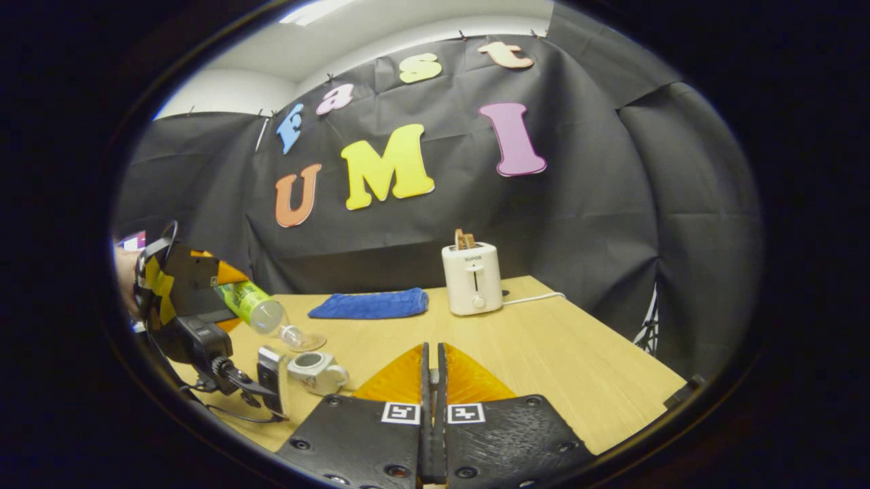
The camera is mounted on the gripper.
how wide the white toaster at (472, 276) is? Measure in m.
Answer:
0.120 metres
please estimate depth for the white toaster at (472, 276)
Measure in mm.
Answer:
452 millimetres
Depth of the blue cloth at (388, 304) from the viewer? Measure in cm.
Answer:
57.4 centimetres
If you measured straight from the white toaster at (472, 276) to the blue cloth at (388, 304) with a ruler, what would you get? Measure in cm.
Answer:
26.8 centimetres
